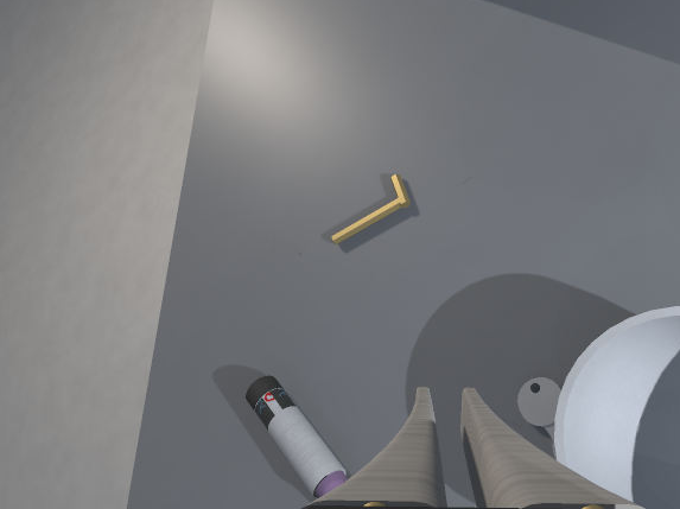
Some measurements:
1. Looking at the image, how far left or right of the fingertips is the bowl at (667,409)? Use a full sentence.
The horizontal offset in the image from the tool tip to the bowl at (667,409) is 9cm right.
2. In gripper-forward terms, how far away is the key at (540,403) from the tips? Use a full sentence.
The approach-axis offset between the TCP and the key at (540,403) is 8cm.
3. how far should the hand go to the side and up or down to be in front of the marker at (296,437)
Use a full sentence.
Centering the claw on the marker at (296,437) means moving it 5cm left and 8cm down.
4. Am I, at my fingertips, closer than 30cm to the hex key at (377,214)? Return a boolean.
True
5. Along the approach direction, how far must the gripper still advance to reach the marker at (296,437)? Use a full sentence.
In the gripper's forward direction, the gap from the tips to the marker at (296,437) measures 11cm.
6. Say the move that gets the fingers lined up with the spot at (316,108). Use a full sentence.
You point straight at the spot at (316,108) after moving 5cm left and 7cm up.
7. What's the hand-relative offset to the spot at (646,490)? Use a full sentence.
Relative to the gripper's fingertips, the spot at (646,490) is positioned 8cm right, 6cm down and 5cm forward.
